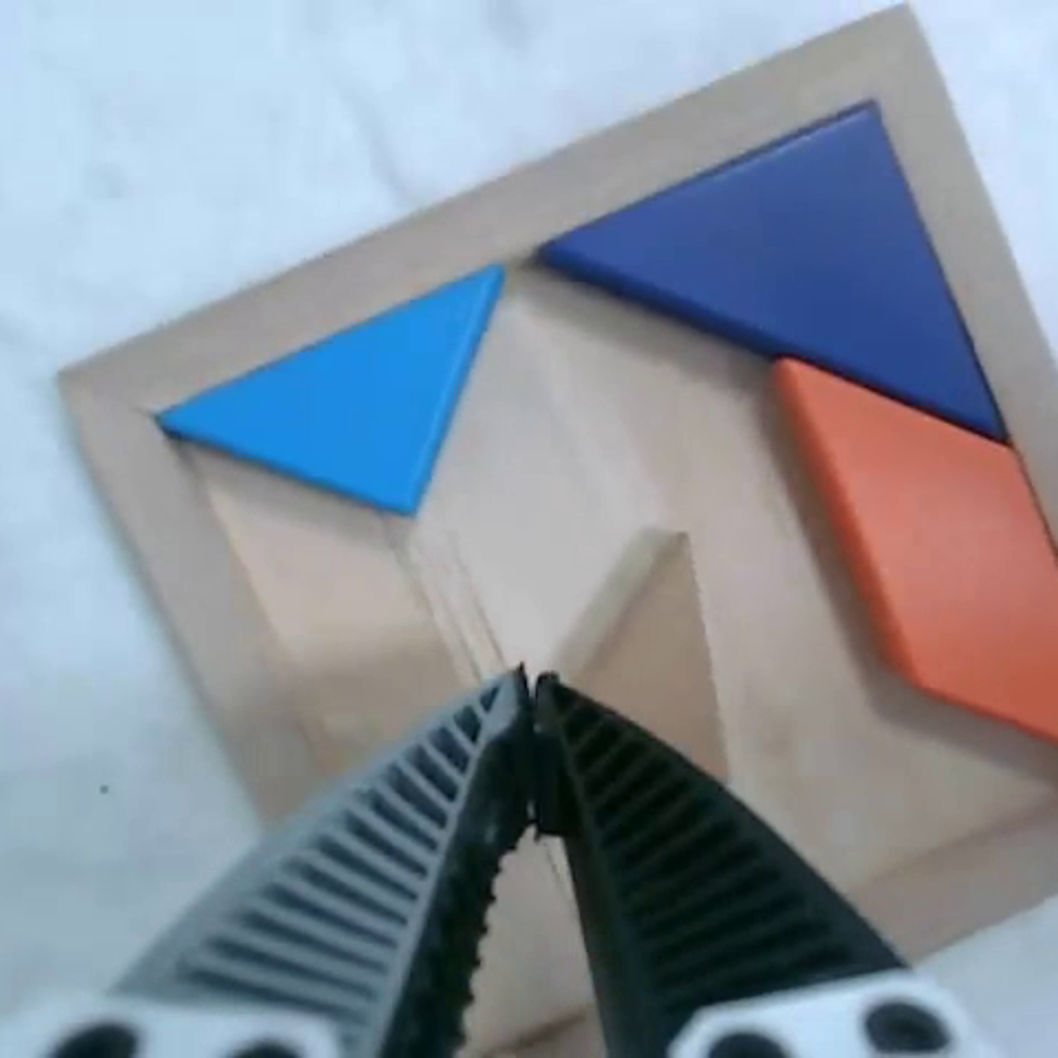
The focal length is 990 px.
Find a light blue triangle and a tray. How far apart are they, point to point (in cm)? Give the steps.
Light blue triangle: pixel (347, 406), depth: about 13.1 cm
Tray: pixel (697, 137), depth: about 13.2 cm
Difference in the image plane: about 5.8 cm
Depth difference = 13.2 - 13.1 = 0.1 cm
Straight-line distance = sqrt(difference in the image plane^2 + depth difference^2) = sqrt(5.8^2 + 0.1^2) = 5.8 cm
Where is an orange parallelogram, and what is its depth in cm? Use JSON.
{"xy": [962, 563], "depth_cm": 13.6}
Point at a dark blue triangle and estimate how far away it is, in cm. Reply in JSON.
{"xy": [796, 252], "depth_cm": 13.2}
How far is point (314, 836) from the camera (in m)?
0.093
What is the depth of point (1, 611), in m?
0.137
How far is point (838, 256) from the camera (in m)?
0.132
